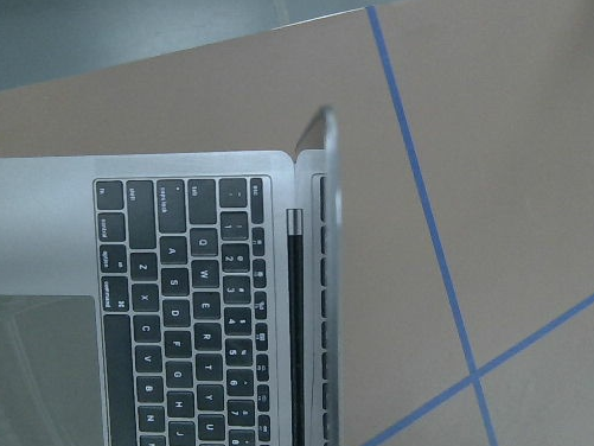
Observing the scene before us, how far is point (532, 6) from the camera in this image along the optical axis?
0.641 metres

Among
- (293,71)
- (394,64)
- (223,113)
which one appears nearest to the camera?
(223,113)

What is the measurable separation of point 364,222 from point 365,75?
14.2cm

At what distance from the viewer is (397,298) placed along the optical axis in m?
0.550

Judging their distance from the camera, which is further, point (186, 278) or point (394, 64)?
point (394, 64)

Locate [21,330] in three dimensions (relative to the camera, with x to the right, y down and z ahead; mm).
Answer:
(-147, 57, 290)

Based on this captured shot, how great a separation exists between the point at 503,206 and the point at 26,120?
482 millimetres

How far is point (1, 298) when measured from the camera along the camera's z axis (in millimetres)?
290

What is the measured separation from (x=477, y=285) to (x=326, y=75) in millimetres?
277

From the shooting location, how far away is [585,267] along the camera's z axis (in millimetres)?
679

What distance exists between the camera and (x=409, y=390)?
1.822ft

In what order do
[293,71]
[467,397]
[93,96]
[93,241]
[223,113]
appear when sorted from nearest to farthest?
[93,241], [93,96], [223,113], [293,71], [467,397]

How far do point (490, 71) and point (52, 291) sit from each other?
0.510 m

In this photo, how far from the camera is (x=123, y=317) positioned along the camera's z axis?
0.950 feet

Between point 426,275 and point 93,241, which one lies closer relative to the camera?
point 93,241

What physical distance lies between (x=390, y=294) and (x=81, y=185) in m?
0.343

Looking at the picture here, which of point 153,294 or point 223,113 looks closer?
point 153,294

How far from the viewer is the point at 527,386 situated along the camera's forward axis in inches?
24.88

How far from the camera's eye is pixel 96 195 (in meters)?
0.287

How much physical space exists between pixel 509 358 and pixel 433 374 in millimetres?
110

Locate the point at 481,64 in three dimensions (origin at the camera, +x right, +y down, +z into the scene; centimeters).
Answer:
(20.0, -17.2, 60.5)

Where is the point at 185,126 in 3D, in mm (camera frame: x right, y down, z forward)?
(-92, -80, 455)

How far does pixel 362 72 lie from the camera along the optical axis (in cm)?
53.4
